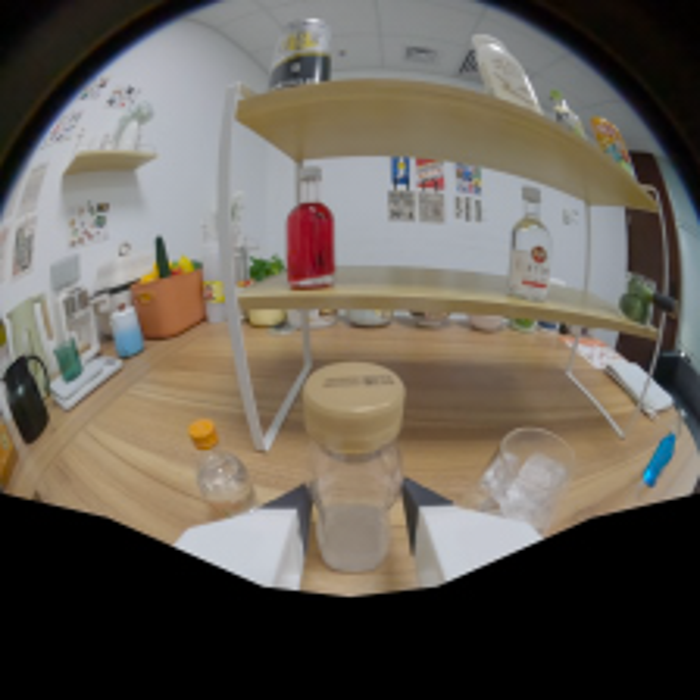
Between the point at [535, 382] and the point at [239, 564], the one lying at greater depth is the point at [535, 382].
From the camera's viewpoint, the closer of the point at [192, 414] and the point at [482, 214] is the point at [192, 414].
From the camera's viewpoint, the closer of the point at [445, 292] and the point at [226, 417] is the point at [445, 292].
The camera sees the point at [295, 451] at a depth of 26.1cm.
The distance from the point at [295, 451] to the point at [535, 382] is 37.8cm.
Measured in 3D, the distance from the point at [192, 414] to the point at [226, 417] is 5.3cm.
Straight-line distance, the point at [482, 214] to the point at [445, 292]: 199.5cm.
